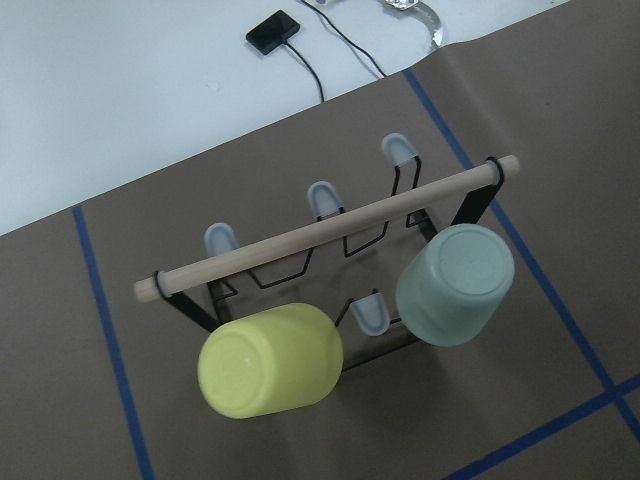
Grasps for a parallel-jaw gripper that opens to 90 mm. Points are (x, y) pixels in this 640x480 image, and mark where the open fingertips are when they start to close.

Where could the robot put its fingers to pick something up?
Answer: [[404, 248], [502, 331]]

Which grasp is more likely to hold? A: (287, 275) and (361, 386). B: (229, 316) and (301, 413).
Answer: B

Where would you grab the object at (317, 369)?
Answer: [[249, 303], [305, 419]]

